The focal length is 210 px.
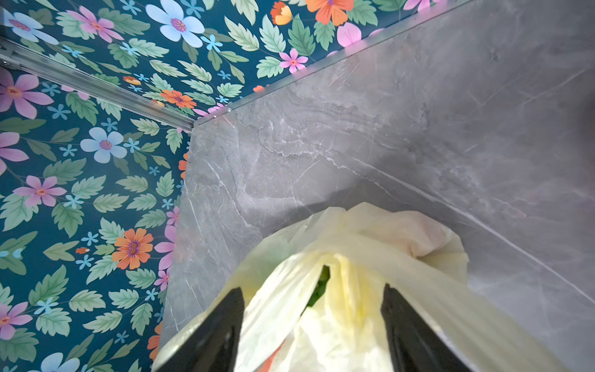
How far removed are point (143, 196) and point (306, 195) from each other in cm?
55.7

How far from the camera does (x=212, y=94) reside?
559mm

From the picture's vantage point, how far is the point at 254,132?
478mm

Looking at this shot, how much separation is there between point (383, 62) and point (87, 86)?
0.704 m

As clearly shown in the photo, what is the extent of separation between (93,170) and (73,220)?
0.119 metres

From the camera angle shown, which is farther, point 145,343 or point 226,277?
point 145,343

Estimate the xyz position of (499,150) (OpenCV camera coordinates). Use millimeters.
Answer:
(203, -29, 224)

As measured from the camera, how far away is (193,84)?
0.527 metres

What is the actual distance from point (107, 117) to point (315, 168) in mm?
616

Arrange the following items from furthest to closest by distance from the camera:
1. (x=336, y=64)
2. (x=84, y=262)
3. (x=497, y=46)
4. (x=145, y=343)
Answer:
(x=145, y=343) > (x=84, y=262) > (x=336, y=64) > (x=497, y=46)

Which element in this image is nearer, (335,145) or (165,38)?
(335,145)

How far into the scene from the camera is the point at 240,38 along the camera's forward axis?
1.279ft

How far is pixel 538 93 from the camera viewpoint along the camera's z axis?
0.702 ft

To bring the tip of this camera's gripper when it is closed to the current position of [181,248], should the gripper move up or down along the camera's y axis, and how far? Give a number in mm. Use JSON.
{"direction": "down", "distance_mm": 129}

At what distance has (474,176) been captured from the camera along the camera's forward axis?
0.232 meters

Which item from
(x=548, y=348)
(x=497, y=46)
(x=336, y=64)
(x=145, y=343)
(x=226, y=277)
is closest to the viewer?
(x=548, y=348)

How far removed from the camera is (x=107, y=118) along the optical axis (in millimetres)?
565

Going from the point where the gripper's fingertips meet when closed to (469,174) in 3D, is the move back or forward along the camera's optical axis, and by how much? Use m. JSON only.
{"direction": "forward", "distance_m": 0.141}

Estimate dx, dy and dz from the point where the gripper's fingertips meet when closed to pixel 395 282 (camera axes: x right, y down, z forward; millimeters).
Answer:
(61, 18, 54)

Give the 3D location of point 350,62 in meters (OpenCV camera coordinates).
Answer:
(0.069, -0.189, 0.359)

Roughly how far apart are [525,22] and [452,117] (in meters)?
0.117

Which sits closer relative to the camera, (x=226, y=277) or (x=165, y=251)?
(x=226, y=277)

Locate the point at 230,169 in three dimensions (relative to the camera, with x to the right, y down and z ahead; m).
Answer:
(-0.196, -0.024, 0.509)

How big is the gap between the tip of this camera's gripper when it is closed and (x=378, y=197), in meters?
0.219

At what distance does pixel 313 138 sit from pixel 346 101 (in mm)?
80

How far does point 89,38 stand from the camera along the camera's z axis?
0.410 m

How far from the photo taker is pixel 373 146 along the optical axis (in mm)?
307
